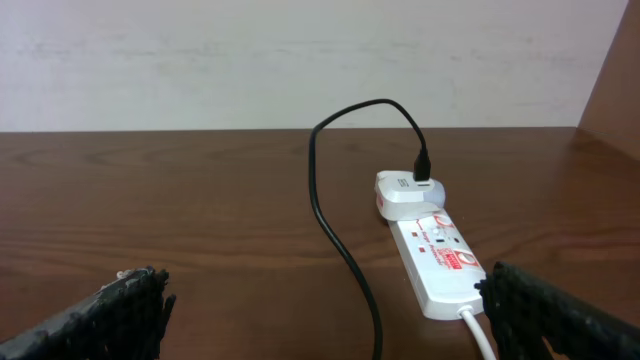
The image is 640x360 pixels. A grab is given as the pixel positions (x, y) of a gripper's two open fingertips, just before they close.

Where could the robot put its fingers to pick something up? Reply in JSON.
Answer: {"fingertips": [[389, 254], [472, 248]]}

